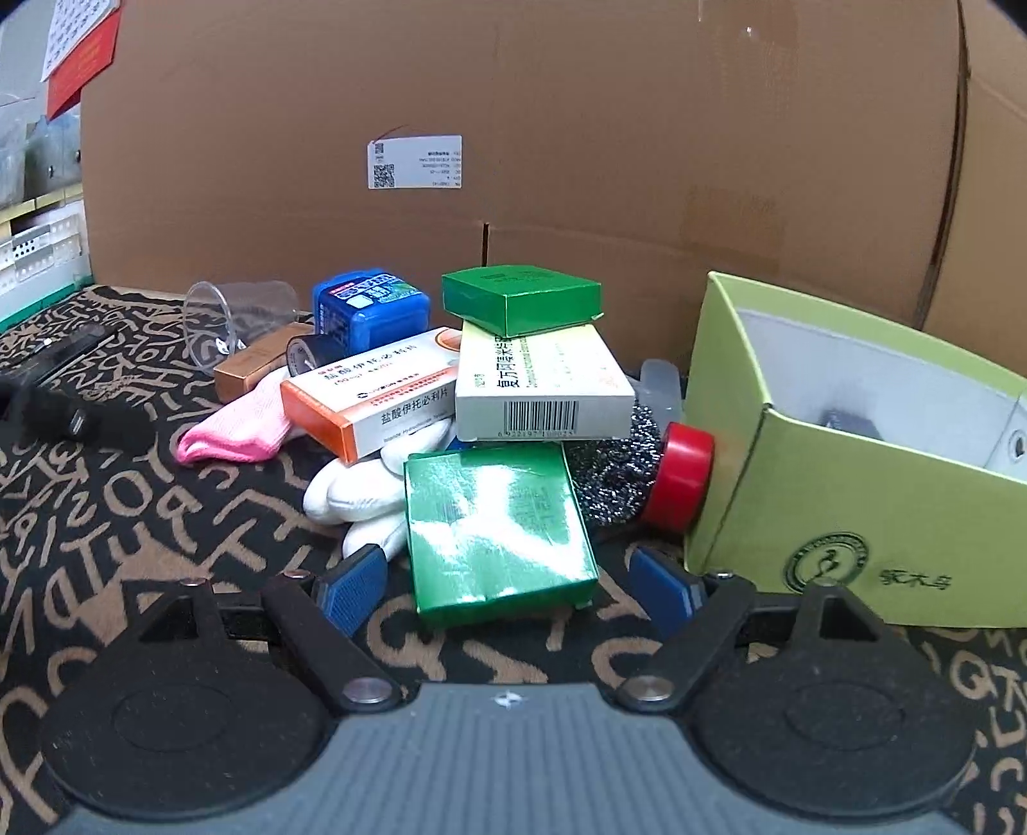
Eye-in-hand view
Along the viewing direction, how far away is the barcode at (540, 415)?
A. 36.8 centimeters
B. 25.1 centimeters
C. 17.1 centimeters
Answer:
C
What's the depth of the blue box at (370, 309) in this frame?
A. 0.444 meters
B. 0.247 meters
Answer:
B
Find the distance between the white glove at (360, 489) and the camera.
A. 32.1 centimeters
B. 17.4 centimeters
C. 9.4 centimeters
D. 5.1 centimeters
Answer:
B
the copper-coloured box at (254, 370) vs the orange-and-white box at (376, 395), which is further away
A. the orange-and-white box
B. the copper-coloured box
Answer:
B
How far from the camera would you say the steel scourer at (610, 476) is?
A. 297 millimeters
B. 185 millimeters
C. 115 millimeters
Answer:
B
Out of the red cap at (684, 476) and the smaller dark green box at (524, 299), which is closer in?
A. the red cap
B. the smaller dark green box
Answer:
A
